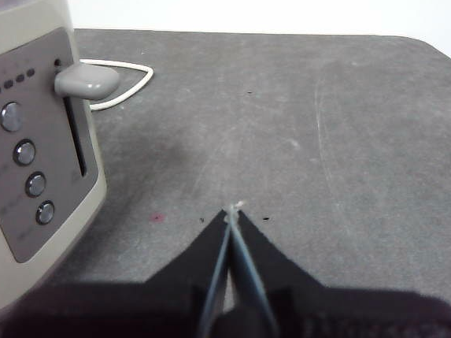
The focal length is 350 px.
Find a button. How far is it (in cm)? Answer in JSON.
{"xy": [24, 152], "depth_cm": 18.1}
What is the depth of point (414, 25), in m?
0.719
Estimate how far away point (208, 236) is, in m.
0.104
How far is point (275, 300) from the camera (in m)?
0.068
